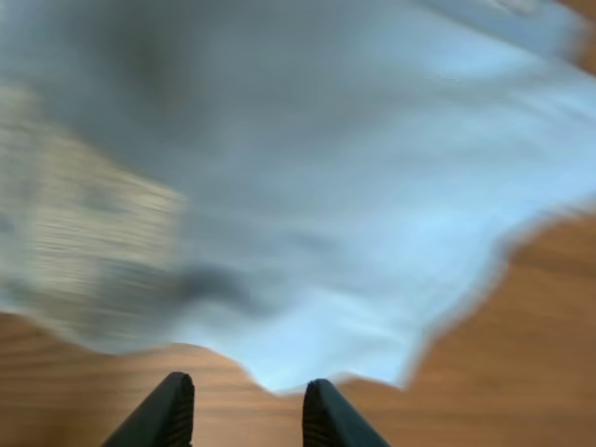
approach-axis distance from the jaw tips to the cloth @ (x=267, y=171) (centimetres) ... 12.6
jaw alignment to the cloth @ (x=267, y=171) (centimetres; positive means left and down) ... -0.8, -1.2
